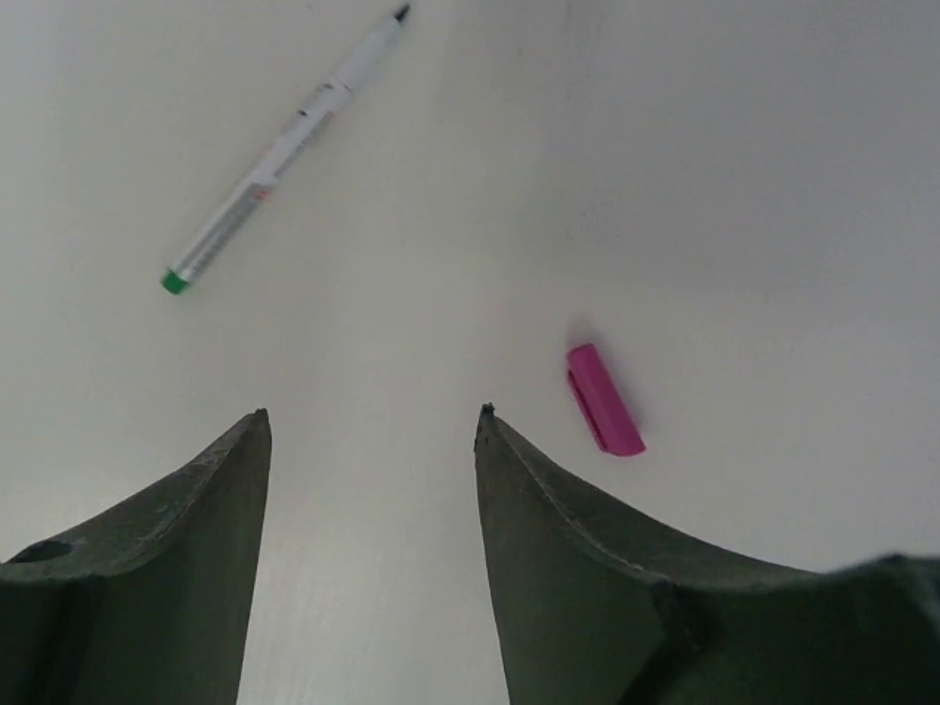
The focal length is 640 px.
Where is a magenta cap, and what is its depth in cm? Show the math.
Position in the image: (601, 404)
Endpoints: (574, 350), (627, 455)
Size in the image = √((627 - 574)² + (455 - 350)²) = 118 px
Actual size ≈ 4.1 cm
Depth = focal length × actual size / size in the image = 640 × 4.1 / 118 = 22.2 cm
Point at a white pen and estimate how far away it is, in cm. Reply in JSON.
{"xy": [334, 94], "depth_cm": 22.8}
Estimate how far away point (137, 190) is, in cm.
24.7
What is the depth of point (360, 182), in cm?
23.3
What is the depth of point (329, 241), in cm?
23.8
